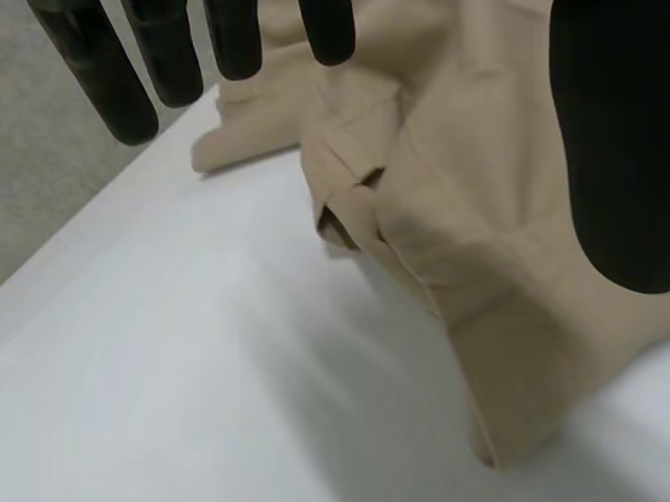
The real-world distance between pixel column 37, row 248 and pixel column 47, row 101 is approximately 16.8 centimetres.
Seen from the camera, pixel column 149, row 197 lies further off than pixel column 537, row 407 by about 35.1 centimetres.
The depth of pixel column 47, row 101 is 58.6 centimetres.
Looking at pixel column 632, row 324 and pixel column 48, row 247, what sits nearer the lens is pixel column 632, row 324.
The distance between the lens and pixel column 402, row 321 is 24.5 centimetres.
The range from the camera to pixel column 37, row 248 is 63.2 centimetres.
